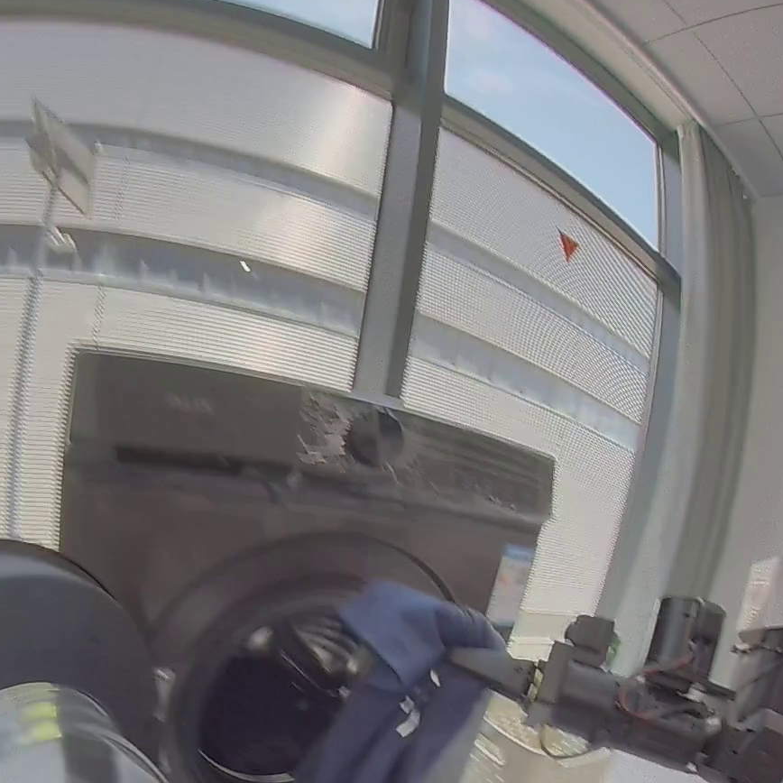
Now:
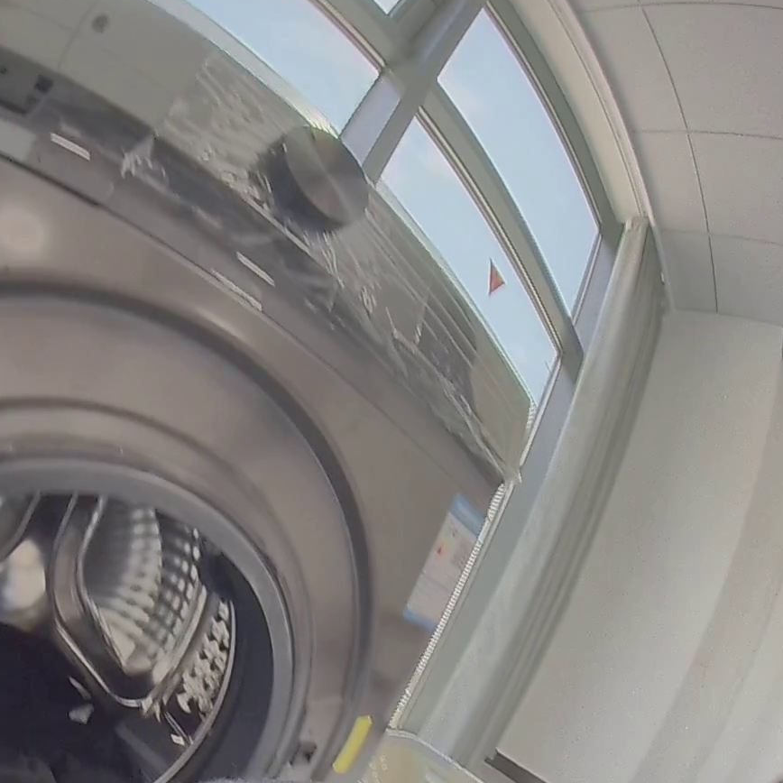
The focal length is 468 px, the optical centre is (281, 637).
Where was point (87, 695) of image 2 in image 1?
[305, 694]
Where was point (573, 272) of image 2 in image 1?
[646, 197]
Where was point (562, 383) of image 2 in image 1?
[668, 314]
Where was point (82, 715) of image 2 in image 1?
[304, 706]
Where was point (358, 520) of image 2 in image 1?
[441, 585]
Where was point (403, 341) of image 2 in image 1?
[443, 490]
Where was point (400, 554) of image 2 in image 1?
[473, 593]
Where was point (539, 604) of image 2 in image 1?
[690, 544]
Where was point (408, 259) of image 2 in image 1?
[435, 438]
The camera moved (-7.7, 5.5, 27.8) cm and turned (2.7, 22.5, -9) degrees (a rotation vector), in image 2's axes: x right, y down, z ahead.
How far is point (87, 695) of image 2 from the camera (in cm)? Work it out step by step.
In image 1: (305, 694)
Lens distortion: too large to triangulate
Depth by eye ≈ 55.7 cm
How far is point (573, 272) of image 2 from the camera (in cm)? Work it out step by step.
In image 1: (646, 197)
Lens distortion: too large to triangulate
Depth by eye ≈ 158.0 cm
